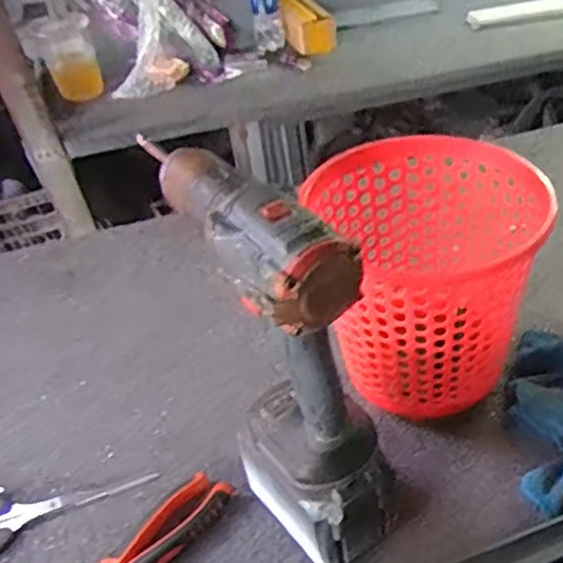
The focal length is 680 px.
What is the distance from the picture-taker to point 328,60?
150.0 cm

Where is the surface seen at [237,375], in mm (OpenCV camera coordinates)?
(-42, 93, 681)

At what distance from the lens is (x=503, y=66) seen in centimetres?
157.1

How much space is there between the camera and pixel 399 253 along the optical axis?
2.199 ft

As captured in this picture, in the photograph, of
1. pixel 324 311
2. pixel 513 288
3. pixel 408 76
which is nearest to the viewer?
pixel 324 311

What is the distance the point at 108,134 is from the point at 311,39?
18.22 inches

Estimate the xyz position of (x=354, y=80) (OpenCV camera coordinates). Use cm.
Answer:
(15.8, -40.6, 148.3)

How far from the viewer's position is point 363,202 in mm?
638

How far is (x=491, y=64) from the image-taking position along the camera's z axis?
5.134 ft

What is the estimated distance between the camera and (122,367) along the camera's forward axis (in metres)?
0.735

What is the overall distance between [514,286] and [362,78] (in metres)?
1.057

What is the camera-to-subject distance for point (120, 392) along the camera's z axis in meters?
0.704

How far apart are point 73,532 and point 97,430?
0.377 ft

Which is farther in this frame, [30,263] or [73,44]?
[73,44]

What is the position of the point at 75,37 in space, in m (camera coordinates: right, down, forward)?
(-0.373, -0.445, 1.452)

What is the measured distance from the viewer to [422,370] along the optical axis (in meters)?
0.548

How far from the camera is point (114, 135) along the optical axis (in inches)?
55.65

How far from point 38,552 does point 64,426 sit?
0.137 meters

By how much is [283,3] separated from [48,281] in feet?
3.055

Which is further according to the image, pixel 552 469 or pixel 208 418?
pixel 208 418

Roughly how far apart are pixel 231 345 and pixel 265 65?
0.934 meters

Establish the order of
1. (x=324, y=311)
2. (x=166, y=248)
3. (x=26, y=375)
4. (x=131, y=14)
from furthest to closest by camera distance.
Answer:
(x=131, y=14) → (x=166, y=248) → (x=26, y=375) → (x=324, y=311)
